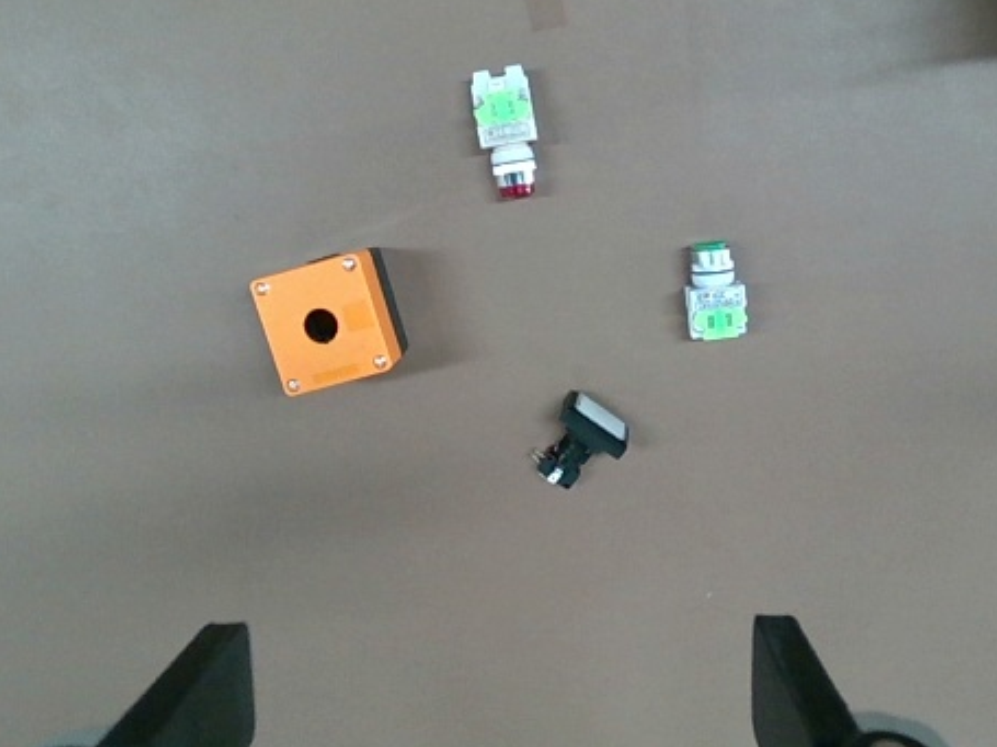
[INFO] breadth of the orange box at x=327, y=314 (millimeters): 82
